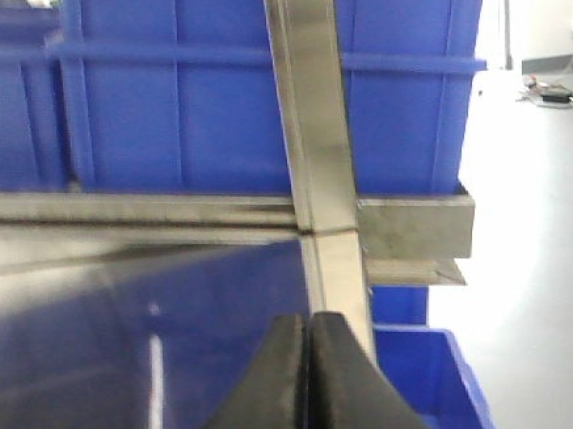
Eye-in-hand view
Operator: From this vantage point, how far off is point (x=315, y=419)?
Robot: 0.096 metres
Operator: Is point (x=265, y=242) less than 2 metres away from where the picture was taken? (Y/N)
Robot: Y
Operator: What is the depth value of point (x=572, y=417)?
Robot: 1.599 metres
